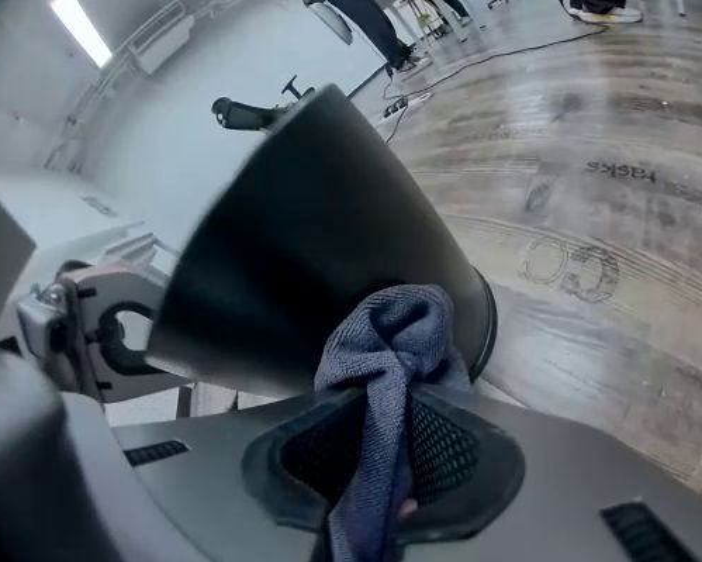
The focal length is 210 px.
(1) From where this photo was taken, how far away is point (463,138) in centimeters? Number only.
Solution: 40.1
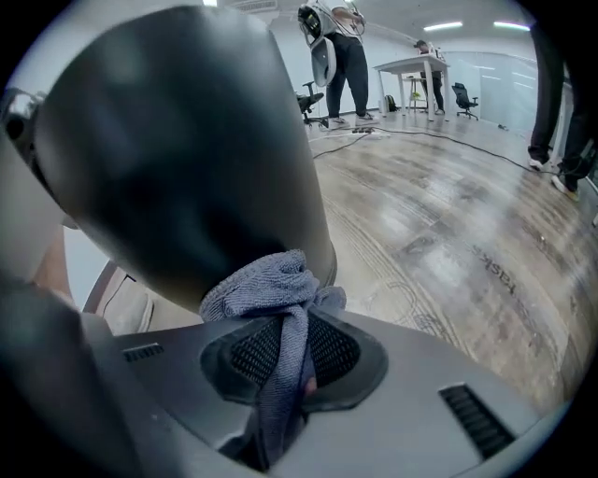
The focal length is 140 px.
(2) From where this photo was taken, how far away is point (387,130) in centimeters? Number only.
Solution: 75.0
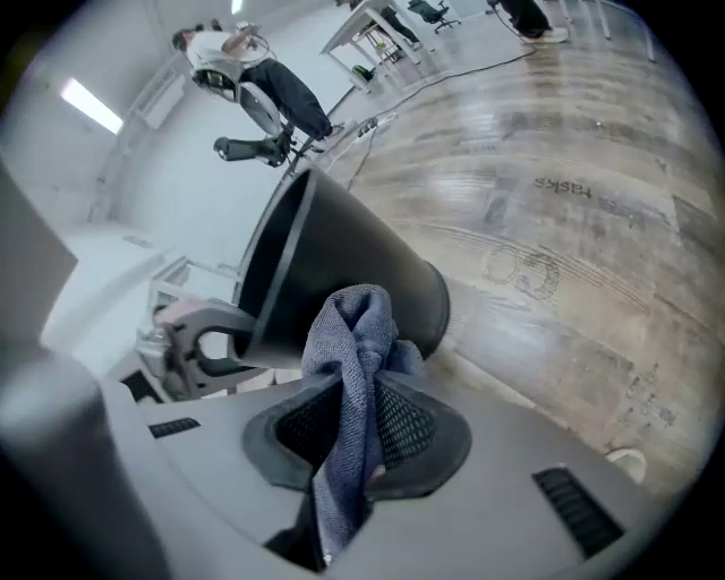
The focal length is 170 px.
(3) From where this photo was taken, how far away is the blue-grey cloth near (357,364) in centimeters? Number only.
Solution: 9.5
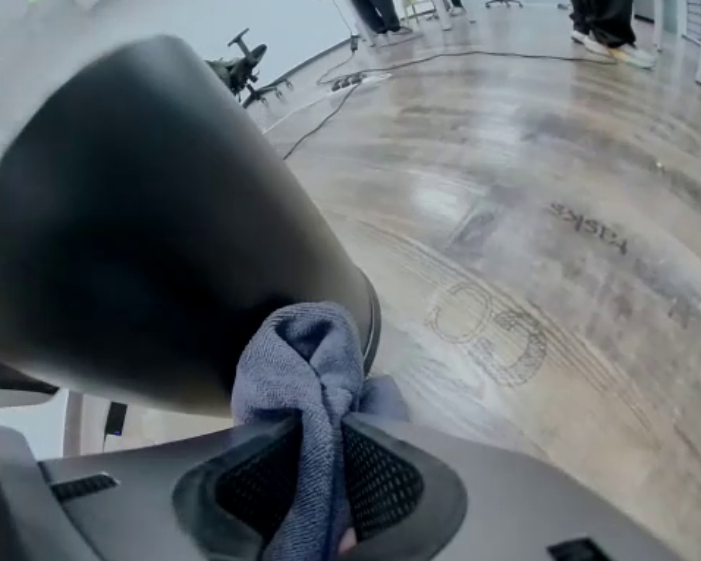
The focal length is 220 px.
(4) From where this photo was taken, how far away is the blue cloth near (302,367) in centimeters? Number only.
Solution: 10.1
